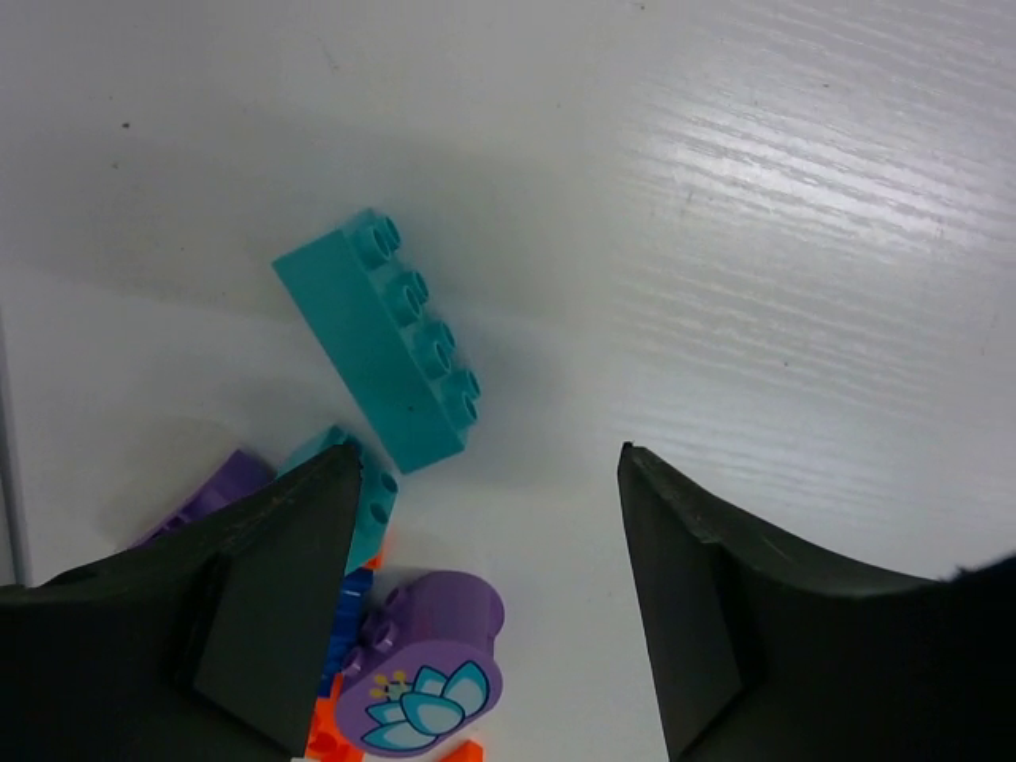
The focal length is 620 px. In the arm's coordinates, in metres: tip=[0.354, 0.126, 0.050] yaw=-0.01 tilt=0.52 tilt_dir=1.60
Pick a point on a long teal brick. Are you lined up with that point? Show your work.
Long teal brick: at (380, 338)
Going straight down, the gripper lands at: (494, 394)
Gap right in the image ≈ -0.025 m
Gap up in the image ≈ 0.027 m
Image right, in the arm's axes = (cos(yaw), sin(yaw)) = (cos(-0.01), sin(-0.01)) = (1.000, -0.010)
Image up, in the arm's axes = (-sin(yaw), cos(yaw)) = (0.010, 1.000)
Move = gap right · image right + gap up · image up = -0.025 · (1.000, -0.010) + 0.027 · (0.010, 1.000) = (-0.025, 0.027) m
Target = tip + move = (0.354, 0.126) + (-0.025, 0.027) = (0.329, 0.153) m
Length of the move = √((-0.025)² + 0.027²) = 0.037 m
Lined up (within 0.02 m)? 0.037 ≥ 0.02, so no
